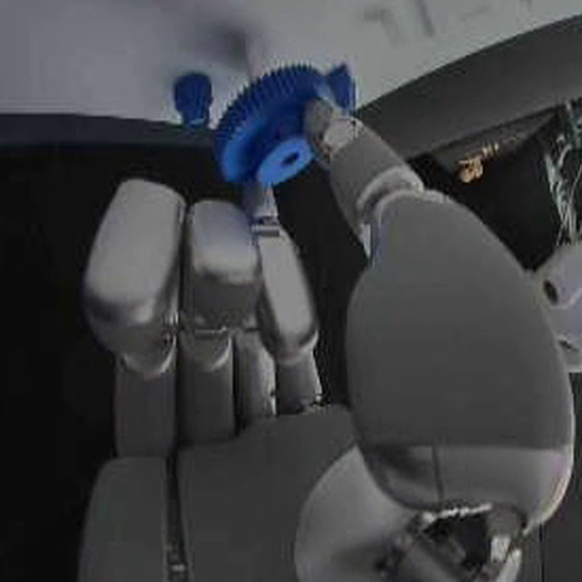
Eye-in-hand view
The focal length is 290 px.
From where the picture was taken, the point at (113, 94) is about 123 mm away.
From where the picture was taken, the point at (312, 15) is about 113 mm away.
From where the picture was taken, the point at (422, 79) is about 212 mm away.
